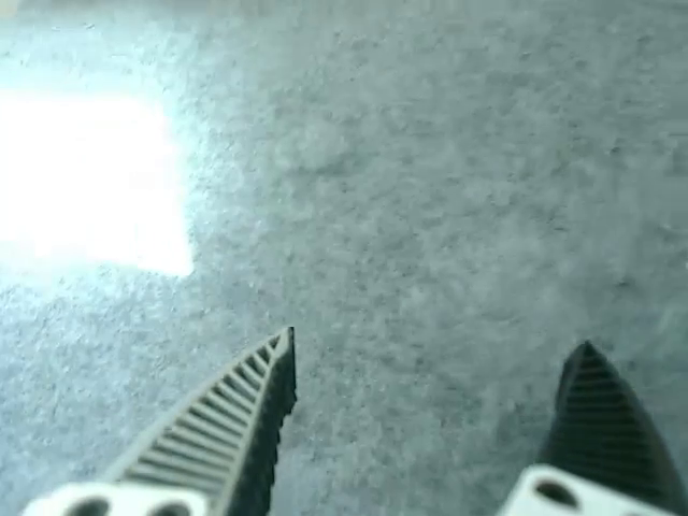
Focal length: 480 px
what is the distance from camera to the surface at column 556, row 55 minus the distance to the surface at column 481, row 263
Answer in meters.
0.037 meters

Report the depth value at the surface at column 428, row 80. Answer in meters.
0.268 meters

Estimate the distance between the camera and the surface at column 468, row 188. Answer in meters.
0.236 meters

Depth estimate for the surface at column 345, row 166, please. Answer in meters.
0.257 meters

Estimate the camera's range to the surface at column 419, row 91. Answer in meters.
0.266 meters

